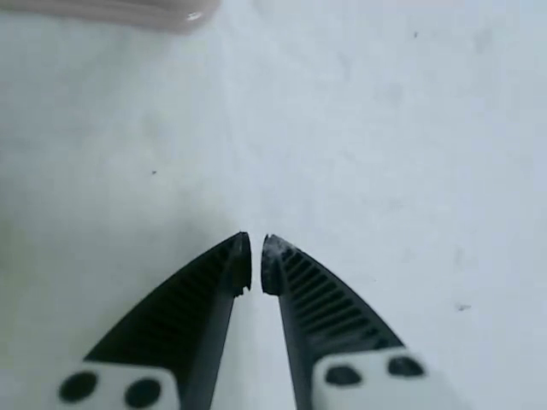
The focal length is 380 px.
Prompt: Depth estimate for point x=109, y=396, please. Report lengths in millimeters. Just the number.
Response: 73

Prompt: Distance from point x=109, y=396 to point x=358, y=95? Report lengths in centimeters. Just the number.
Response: 15.4

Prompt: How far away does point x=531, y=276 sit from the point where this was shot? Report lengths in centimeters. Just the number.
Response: 21.8

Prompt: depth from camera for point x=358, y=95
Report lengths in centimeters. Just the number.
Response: 17.9

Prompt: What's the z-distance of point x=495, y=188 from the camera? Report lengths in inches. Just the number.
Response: 8.2

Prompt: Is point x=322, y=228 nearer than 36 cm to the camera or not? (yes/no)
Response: Yes.

